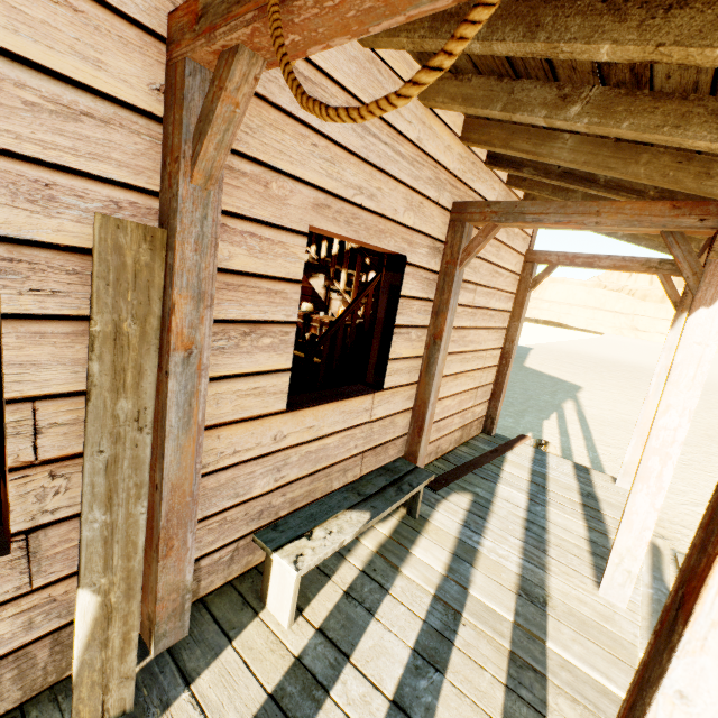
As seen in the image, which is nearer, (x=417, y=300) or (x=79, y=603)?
(x=79, y=603)

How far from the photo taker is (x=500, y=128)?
2826 millimetres

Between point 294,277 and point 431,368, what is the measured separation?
185 centimetres

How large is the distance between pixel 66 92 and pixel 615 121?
2369mm

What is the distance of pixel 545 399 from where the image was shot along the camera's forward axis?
10359 millimetres

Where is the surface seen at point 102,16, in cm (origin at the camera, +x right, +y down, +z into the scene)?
(-85, -113, 119)

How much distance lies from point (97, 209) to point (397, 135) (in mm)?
1922

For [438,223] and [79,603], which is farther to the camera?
[438,223]

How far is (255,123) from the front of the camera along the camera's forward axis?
167cm

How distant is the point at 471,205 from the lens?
3104 millimetres

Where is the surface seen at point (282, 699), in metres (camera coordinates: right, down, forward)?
(-0.36, 1.61, 1.70)

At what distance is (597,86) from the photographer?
1.86 metres

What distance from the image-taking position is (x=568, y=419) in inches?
346

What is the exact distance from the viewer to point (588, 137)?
97.3 inches

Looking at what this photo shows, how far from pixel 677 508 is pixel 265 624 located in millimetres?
5989

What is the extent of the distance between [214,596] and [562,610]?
2.32 meters

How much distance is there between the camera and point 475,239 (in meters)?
3.14

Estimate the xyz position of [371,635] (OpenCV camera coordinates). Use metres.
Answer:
(0.07, 1.60, 2.08)

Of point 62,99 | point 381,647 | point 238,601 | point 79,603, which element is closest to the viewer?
point 62,99

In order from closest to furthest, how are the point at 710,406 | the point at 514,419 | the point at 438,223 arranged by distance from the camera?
the point at 438,223, the point at 514,419, the point at 710,406

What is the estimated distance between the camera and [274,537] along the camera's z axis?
208 cm

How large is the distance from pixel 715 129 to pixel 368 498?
277 cm

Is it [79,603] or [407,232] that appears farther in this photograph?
[407,232]
